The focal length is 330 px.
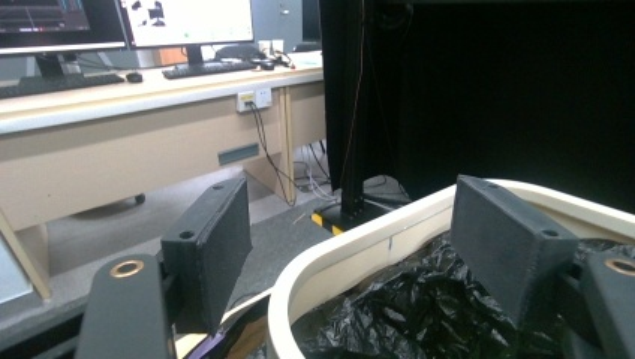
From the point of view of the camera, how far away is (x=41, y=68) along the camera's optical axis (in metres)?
1.355

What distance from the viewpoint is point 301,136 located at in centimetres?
173.7

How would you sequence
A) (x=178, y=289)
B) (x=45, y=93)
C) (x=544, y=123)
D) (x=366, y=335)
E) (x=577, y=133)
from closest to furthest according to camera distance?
(x=178, y=289), (x=366, y=335), (x=577, y=133), (x=544, y=123), (x=45, y=93)

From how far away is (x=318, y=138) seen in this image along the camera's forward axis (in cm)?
180.9

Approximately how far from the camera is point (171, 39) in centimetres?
151.1

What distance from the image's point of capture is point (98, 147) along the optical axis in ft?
3.859

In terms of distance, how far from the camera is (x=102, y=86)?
4.242ft

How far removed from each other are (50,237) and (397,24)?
1.882m

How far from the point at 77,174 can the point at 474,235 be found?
4.653 ft

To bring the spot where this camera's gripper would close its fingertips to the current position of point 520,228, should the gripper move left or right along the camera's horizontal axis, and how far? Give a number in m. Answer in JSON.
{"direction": "right", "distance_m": 0.037}

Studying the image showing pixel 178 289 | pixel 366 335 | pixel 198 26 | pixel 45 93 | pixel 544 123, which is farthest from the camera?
pixel 198 26

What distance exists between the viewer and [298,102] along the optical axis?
1635 mm

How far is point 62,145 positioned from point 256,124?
2.449 feet

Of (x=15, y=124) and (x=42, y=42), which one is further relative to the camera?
(x=42, y=42)

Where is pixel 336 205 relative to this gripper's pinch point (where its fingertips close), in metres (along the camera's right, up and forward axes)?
(0.085, -0.133, 1.631)

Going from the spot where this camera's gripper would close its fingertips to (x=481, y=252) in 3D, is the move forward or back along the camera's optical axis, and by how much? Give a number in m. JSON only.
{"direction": "back", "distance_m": 0.023}

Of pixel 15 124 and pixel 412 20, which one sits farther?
pixel 412 20

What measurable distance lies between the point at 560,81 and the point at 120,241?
1863 mm

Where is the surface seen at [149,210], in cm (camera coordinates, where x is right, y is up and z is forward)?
(-92.6, -16.8, 177.0)

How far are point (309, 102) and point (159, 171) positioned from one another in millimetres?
783

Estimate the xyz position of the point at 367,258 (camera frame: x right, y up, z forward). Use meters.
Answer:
(0.022, -0.035, 0.145)

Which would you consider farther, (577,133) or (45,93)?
(45,93)

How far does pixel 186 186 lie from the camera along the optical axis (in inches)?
78.38

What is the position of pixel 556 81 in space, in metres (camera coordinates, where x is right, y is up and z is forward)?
(0.709, 0.292, 0.961)

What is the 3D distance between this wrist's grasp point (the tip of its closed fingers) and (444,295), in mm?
94

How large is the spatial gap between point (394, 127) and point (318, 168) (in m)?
0.713

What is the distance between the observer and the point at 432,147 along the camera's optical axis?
1429mm
